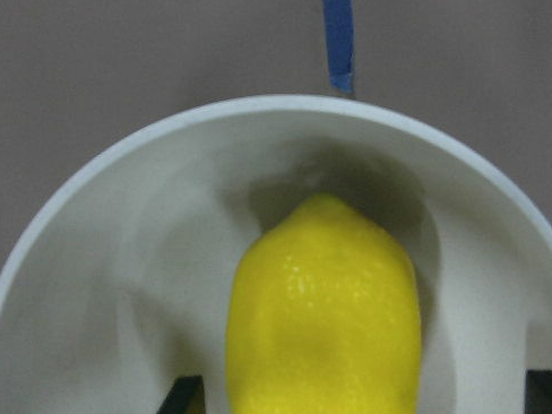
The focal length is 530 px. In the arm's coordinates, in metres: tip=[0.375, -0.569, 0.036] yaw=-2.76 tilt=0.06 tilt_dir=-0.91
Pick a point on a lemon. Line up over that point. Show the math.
Lemon: pixel (324, 353)
Spot straight below the gripper: (361, 385)
Gap right in the picture ~ -0.011 m
Gap up in the picture ~ 0.018 m
Picture right, in the arm's axes = (cos(yaw), sin(yaw)) = (cos(-2.76), sin(-2.76)) = (-0.928, -0.372)
Picture up, in the arm's axes = (-sin(yaw), cos(yaw)) = (0.372, -0.928)
Move = gap right * picture right + gap up * picture up = -0.011 * (-0.928, -0.372) + 0.018 * (0.372, -0.928) = (0.017, -0.013) m
Goal = tip + move = (0.375, -0.569) + (0.017, -0.013) = (0.392, -0.582) m
Length of the move = sqrt(0.017**2 + (-0.013)**2) = 0.021 m
Already lined up (within 0.02 m)? 0.021 >= 0.02, so no
